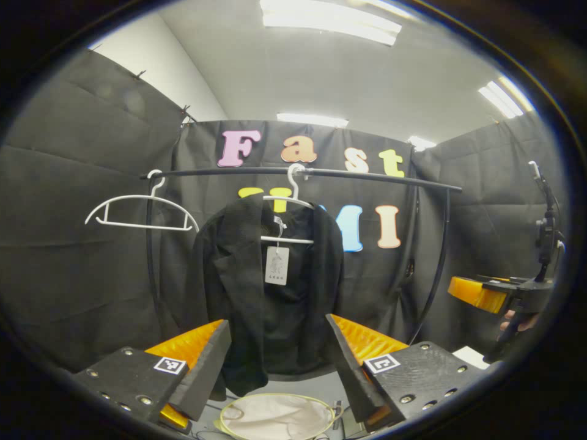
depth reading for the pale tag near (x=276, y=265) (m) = 0.421
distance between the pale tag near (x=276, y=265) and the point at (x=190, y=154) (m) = 1.232
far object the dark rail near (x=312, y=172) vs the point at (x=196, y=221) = point at (x=196, y=221)
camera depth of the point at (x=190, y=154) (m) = 1.196
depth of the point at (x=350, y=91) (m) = 2.095
